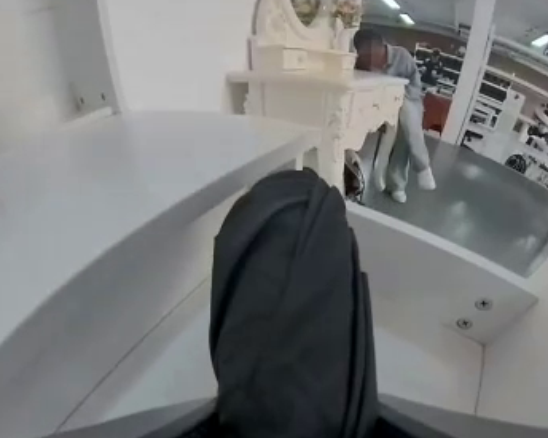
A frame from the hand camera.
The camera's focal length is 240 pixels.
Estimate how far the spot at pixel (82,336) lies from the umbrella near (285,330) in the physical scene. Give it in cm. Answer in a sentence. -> The distance is about 17.2 cm.
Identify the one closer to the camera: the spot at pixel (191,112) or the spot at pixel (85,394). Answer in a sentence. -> The spot at pixel (85,394) is the nearer one.
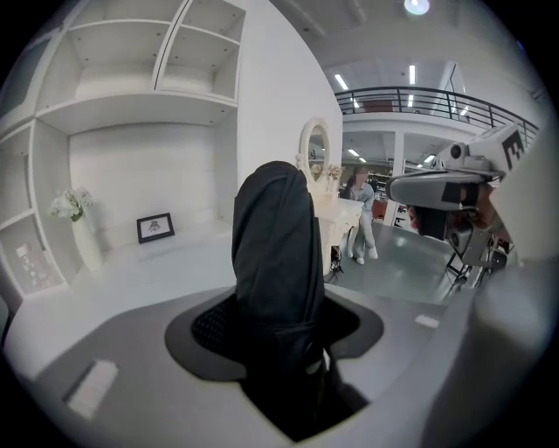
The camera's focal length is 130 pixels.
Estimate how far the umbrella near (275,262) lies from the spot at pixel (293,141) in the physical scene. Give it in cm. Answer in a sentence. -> The distance is about 114.0 cm.
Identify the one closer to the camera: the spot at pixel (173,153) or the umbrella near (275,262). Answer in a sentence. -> The umbrella near (275,262) is the nearer one.
